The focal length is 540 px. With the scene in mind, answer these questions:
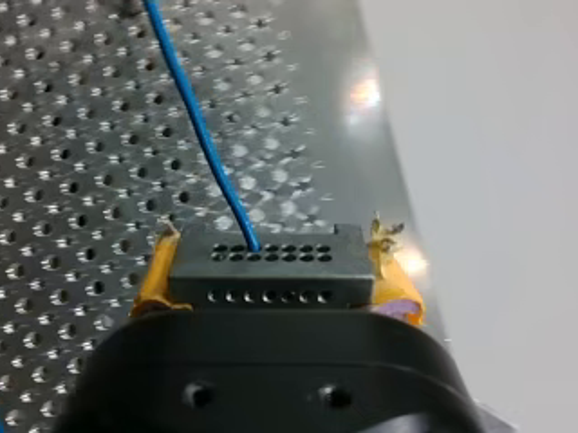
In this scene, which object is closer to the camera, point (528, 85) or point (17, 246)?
point (17, 246)

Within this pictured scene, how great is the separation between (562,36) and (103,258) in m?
0.319

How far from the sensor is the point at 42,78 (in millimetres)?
312

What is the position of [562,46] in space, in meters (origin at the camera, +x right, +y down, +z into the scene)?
(0.176, -0.110, 0.357)

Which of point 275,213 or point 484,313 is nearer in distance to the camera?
point 275,213

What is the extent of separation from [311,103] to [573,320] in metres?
0.216

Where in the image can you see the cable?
(199, 127)

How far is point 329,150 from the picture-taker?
327 millimetres

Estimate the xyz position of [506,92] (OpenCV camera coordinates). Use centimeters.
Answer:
(13.8, -7.9, 35.2)

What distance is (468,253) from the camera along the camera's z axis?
34.5 centimetres

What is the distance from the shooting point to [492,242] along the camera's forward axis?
13.67 inches

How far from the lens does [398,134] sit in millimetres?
341

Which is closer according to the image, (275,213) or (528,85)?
(275,213)

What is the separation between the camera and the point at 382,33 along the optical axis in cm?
34.4

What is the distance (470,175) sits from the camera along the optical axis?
34.7 centimetres

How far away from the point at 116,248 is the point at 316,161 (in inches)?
5.08

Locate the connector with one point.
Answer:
[271, 280]

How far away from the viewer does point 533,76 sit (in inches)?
13.95

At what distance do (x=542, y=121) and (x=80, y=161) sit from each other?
28.8cm
